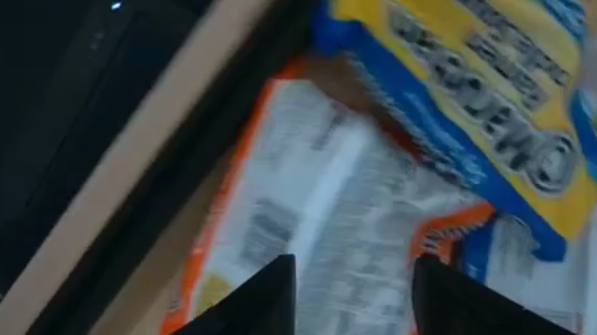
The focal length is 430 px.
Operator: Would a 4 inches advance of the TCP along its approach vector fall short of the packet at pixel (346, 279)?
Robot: No.
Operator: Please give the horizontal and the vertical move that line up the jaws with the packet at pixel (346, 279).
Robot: Left 0.1 inches, down 0.9 inches.
